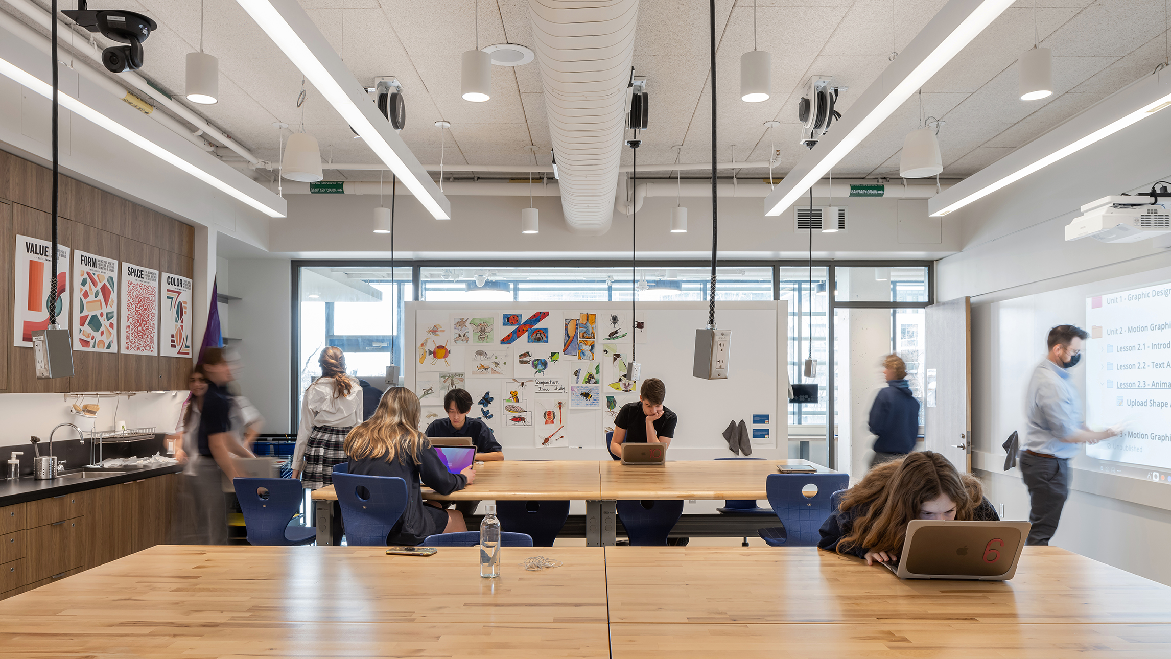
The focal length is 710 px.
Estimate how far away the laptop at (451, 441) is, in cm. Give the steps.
Endpoints: (429, 441), (472, 441)
Actual size ~ 25.6 cm
Size in the image = 472 - 429 = 43 px
Depth = focal length * actual size / size in the image = 710 * 25.6 / 43 = 422.7 cm
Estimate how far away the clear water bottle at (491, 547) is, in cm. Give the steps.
Endpoints: (490, 508), (490, 578)
Actual size ~ 19.9 cm
Size in the image = 578 - 508 = 70 px
Depth = focal length * actual size / size in the image = 710 * 19.9 / 70 = 201.8 cm
